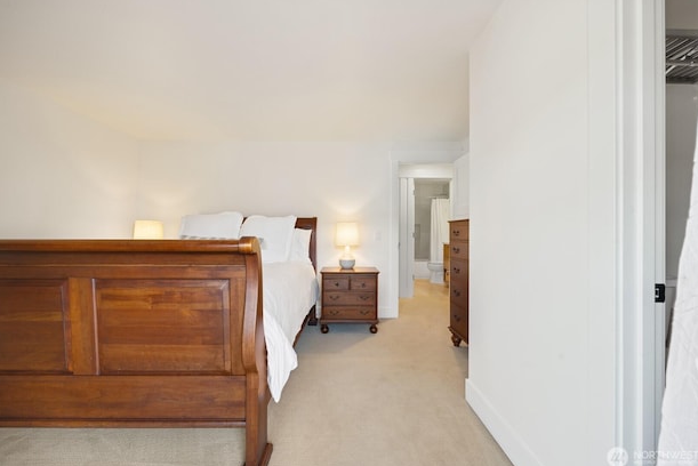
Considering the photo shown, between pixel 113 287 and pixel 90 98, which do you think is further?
pixel 90 98

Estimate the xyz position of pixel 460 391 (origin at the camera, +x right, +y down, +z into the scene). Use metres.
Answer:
(0.74, 1.05, 2.03)

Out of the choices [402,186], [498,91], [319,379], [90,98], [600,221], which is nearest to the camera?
[600,221]

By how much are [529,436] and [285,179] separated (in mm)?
3337

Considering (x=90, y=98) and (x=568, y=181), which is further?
(x=90, y=98)

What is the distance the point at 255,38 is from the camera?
1.79 metres

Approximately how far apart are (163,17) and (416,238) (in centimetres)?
611

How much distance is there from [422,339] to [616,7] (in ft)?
8.96

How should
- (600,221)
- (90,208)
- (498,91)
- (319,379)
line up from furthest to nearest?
1. (90,208)
2. (319,379)
3. (498,91)
4. (600,221)

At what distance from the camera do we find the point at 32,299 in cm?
131

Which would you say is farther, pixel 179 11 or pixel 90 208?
pixel 90 208

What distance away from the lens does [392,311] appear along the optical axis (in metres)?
3.78

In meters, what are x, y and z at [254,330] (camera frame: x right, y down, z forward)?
(-0.40, 0.41, 1.27)

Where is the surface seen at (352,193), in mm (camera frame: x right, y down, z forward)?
(42, -498, 3804)

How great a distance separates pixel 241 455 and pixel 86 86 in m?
2.95

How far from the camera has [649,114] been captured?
874 mm

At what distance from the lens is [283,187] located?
3.80m

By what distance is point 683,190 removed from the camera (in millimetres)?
1323

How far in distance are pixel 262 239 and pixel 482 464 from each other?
2.57 metres

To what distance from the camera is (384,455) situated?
1.45 m

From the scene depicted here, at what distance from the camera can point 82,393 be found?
1.31m

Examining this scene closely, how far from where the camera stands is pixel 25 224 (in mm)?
2531

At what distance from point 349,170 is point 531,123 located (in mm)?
2666
